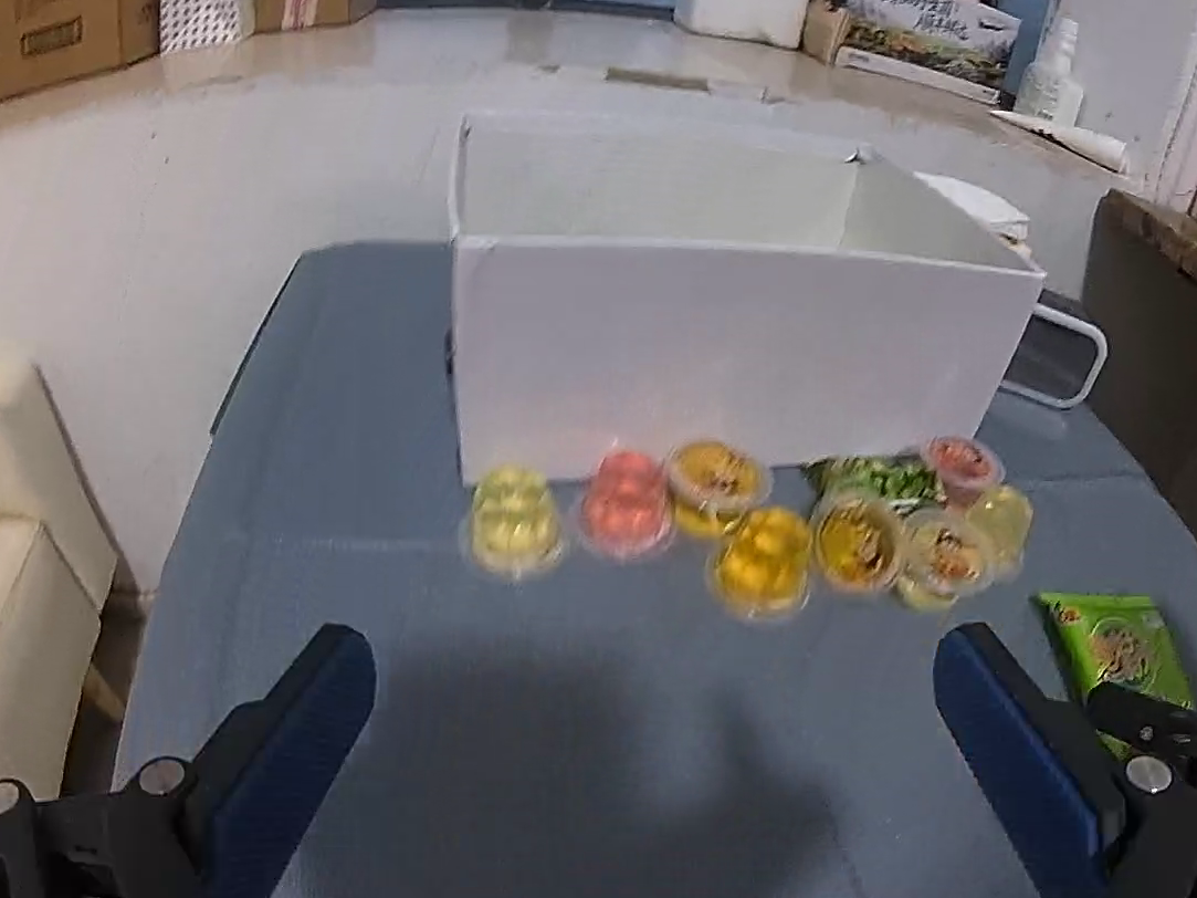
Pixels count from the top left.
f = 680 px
If the jelly cup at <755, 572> were picked up and set down at the small green snack bag at <1111, 636>, it would have traveled across the image to the right.
Since the white box at <650, 286> won't move, the small green snack bag at <1111, 636> must go to the left in the image to meet it.
Toward the white box at <650, 286>, the jelly cup must move in the image in this vertical direction: up.
In this shot, the vertical image direction of the white box at <650, 286> with respect to the small green snack bag at <1111, 636> is up.
